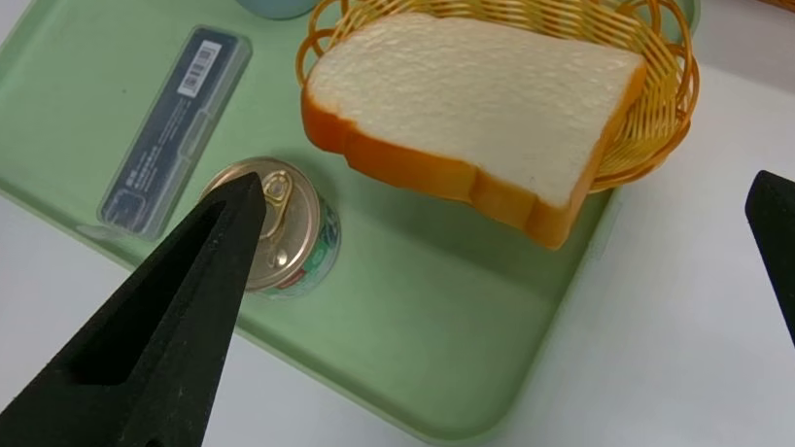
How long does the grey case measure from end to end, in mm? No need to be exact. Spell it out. one hundred twenty-seven millimetres
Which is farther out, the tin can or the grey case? the grey case
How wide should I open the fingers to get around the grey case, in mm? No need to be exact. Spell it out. thirty-seven millimetres
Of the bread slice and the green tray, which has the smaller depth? the bread slice
